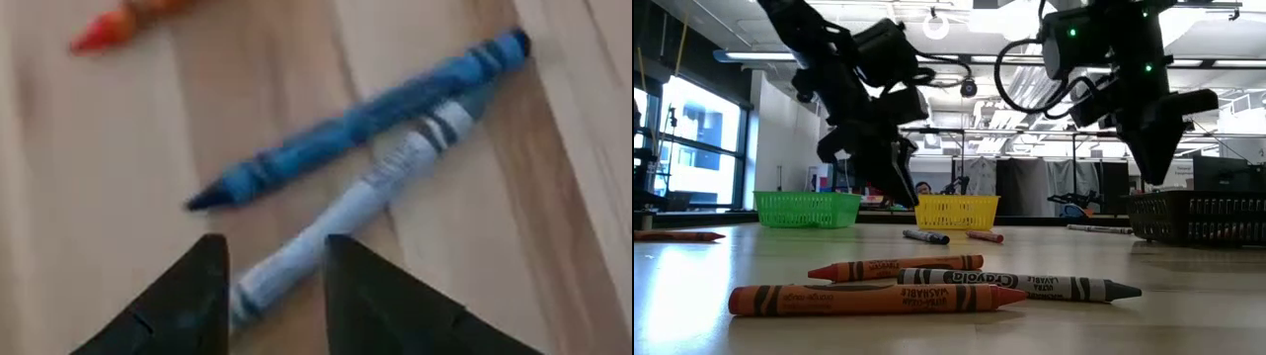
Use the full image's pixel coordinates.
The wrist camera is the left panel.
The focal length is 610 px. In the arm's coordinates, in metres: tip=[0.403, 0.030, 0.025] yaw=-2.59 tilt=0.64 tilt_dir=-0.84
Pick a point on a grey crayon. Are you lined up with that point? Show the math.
Grey crayon: pixel (345, 210)
Spot straight below the gripper: (290, 281)
Offset right in the image: about 0.014 m
Offset up in the image: about 0.016 m
Image right, in the arm's axes = (cos(yaw), sin(yaw)) = (cos(-2.59), sin(-2.59)) = (-0.852, -0.524)
Image up, in the arm's axes = (-sin(yaw), cos(yaw)) = (0.524, -0.852)
Move = offset right * image right + offset up * image up = 0.014 * (-0.852, -0.524) + 0.016 * (0.524, -0.852) = (-0.004, -0.021) m
Target = tip + move = (0.403, 0.030) + (-0.004, -0.021) = (0.399, 0.009) m
Length of the move = sqrt((-0.004)^2 + (-0.021)^2) = 0.021 m
Lined up (within 0.02 m)? 0.021 >= 0.02, so no
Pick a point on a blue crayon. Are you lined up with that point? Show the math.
Blue crayon: pixel (363, 116)
Spot straight below the gripper: (290, 281)
Offset right in the image: about 0.019 m
Offset up in the image: about 0.040 m
Image right, in the arm's axes = (cos(yaw), sin(yaw)) = (cos(-2.59), sin(-2.59)) = (-0.852, -0.524)
Image up, in the arm's axes = (-sin(yaw), cos(yaw)) = (0.524, -0.852)
Move = offset right * image right + offset up * image up = 0.019 * (-0.852, -0.524) + 0.040 * (0.524, -0.852) = (0.005, -0.044) m
Target = tip + move = (0.403, 0.030) + (0.005, -0.044) = (0.408, -0.014) m
Length of the move = sqrt(0.005^2 + (-0.044)^2) = 0.044 m
Lined up (within 0.02 m)? 0.044 >= 0.02, so no
